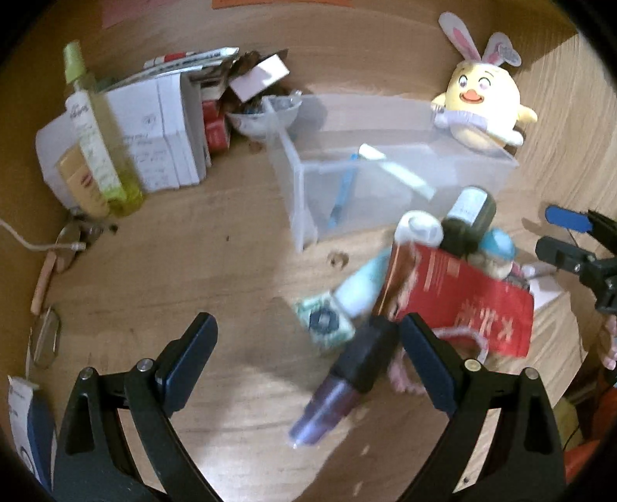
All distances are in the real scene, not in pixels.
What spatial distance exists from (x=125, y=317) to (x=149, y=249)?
0.228ft

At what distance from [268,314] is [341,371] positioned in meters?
0.067

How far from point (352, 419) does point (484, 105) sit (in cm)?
44.4

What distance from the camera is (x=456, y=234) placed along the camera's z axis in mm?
167

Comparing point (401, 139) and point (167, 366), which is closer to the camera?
point (167, 366)

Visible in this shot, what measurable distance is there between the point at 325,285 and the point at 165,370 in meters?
0.127

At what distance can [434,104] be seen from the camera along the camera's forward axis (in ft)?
0.883

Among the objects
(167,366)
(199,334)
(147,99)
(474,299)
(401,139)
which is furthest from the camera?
(401,139)

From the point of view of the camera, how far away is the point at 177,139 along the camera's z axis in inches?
7.62

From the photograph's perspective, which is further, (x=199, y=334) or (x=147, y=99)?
(x=147, y=99)

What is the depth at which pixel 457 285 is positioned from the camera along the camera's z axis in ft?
0.437

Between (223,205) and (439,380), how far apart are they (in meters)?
0.227

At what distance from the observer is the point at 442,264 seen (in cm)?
13.6

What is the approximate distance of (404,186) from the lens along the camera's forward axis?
0.552 feet

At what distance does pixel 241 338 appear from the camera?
0.146 metres

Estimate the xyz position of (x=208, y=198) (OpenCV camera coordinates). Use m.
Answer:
(-0.106, -0.055, 0.233)

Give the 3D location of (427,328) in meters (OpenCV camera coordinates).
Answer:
(0.051, 0.033, 0.089)

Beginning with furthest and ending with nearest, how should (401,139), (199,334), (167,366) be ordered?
(401,139) → (199,334) → (167,366)

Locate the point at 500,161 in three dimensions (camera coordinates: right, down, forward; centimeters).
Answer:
(19.3, -9.0, 16.9)

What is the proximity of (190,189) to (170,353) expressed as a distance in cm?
22.1

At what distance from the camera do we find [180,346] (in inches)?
2.97

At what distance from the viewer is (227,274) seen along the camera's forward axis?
0.177 meters

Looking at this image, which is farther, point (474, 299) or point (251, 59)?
point (251, 59)
